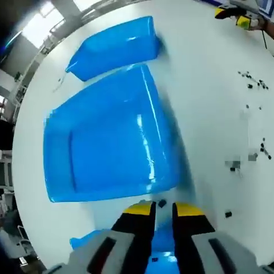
From the viewpoint, the blue bin at pixel x=106, y=142 is farther than pixel x=229, y=131 by approximately 1.8 inches.
Looking through the camera, the small dark resistor at pixel x=162, y=203 is about 4.8 inches away.
For pixel x=99, y=112 versus pixel x=196, y=145, the deeper object is pixel x=99, y=112.
From where the picture was taken, pixel x=102, y=181 is about 5.9 inches away.
Pixel x=255, y=100 lies at roughly 4.1 inches from the camera.
